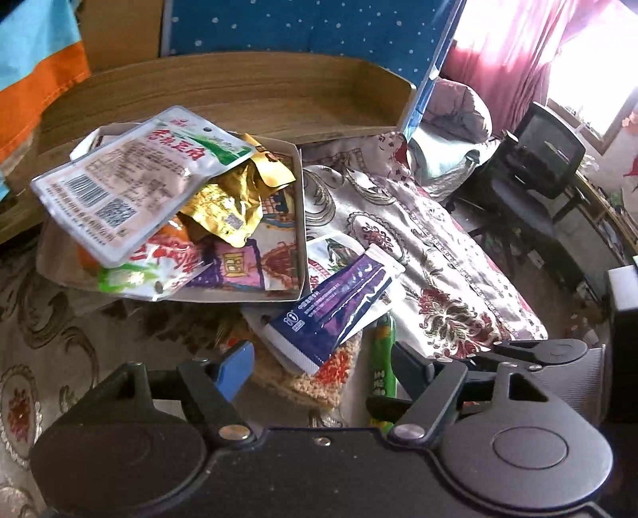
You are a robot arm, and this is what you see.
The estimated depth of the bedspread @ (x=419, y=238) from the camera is thirty-five centimetres.
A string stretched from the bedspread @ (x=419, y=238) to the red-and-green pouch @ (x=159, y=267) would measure twenty-nine centimetres.
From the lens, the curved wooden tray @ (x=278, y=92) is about thirty-five centimetres away.
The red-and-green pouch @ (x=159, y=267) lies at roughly sixteen centimetres from the camera.
